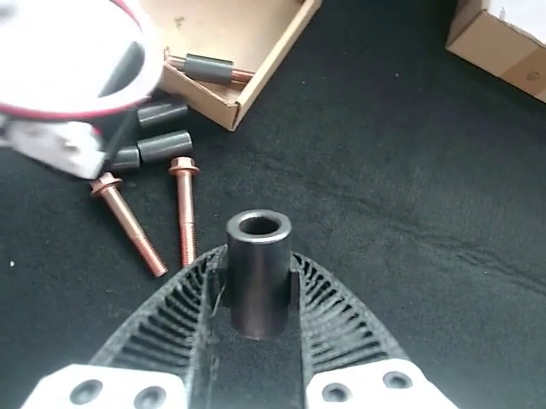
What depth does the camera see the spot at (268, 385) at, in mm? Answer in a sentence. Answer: The depth of the spot at (268, 385) is 261 mm.
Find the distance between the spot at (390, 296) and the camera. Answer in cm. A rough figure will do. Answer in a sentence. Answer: The distance from the camera to the spot at (390, 296) is 30 cm.
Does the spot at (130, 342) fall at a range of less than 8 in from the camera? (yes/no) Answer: Yes
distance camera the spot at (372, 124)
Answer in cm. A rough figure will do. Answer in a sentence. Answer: From where the picture was taken, the spot at (372, 124) is about 36 cm away.
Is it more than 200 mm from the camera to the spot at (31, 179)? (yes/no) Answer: Yes
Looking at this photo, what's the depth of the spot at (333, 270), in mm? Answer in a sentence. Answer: Measured from the camera, the spot at (333, 270) is 300 mm away.
